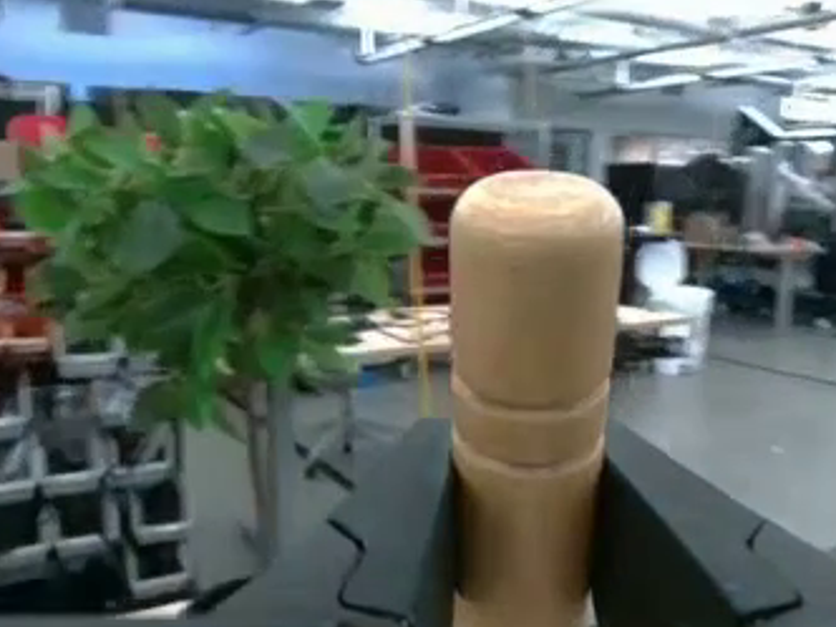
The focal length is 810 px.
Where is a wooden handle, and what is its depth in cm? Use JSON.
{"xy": [537, 220], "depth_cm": 7.8}
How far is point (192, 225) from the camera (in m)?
0.389
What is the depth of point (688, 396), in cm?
468.1
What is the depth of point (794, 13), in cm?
511.3
